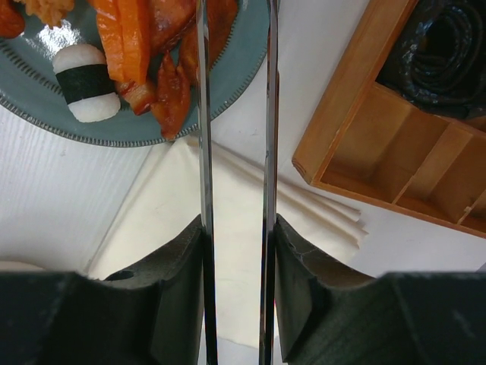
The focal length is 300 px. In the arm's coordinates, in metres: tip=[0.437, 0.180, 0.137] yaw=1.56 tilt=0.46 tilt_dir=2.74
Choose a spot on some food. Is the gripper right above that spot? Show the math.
Food: at (80, 64)
Spot straight below the gripper: (213, 139)
Offset right in the image ≈ -0.084 m
Offset up in the image ≈ 0.066 m
Image right, in the arm's axes = (cos(yaw), sin(yaw)) = (cos(1.56), sin(1.56)) = (0.011, 1.000)
Image up, in the arm's axes = (-sin(yaw), cos(yaw)) = (-1.000, 0.011)
Move = offset right * image right + offset up * image up = -0.084 * (0.011, 1.000) + 0.066 * (-1.000, 0.011) = (-0.067, -0.083) m
Target = tip + move = (0.437, 0.180) + (-0.067, -0.083) = (0.370, 0.097) m
Length of the move = sqrt((-0.067)^2 + (-0.083)^2) = 0.107 m
Lined up (within 0.02 m)? 0.107 >= 0.02, so no
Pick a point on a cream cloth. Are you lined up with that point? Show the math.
Cream cloth: at (161, 204)
Spot straight below the gripper: (213, 139)
Offset right in the image ≈ -0.049 m
Offset up in the image ≈ -0.052 m
Image right, in the arm's axes = (cos(yaw), sin(yaw)) = (cos(1.56), sin(1.56)) = (0.011, 1.000)
Image up, in the arm's axes = (-sin(yaw), cos(yaw)) = (-1.000, 0.011)
Move = offset right * image right + offset up * image up = -0.049 * (0.011, 1.000) + (-0.052) * (-1.000, 0.011) = (0.051, -0.050) m
Target = tip + move = (0.437, 0.180) + (0.051, -0.050) = (0.488, 0.130) m
Length of the move = sqrt(0.051^2 + (-0.050)^2) = 0.071 m
Lined up (within 0.02 m)? 0.071 >= 0.02, so no
